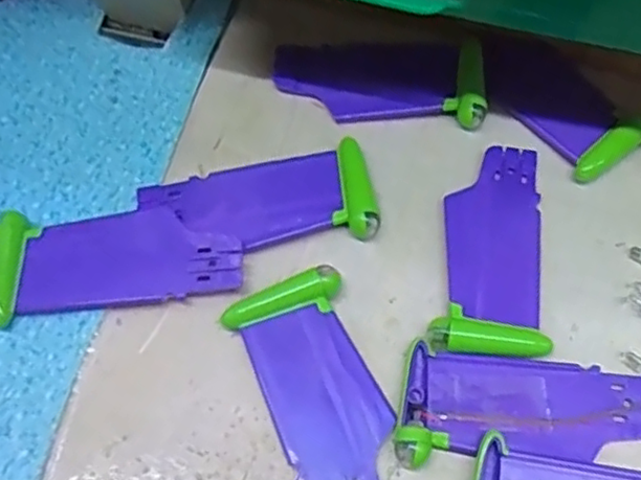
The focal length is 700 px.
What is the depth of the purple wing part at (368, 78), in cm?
30.4
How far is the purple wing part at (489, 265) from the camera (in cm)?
27.2
